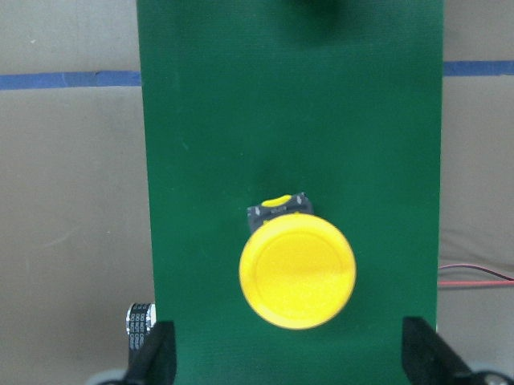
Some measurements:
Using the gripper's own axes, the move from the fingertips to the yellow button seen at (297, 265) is 0 cm to the right, 3 cm up and 1 cm back.
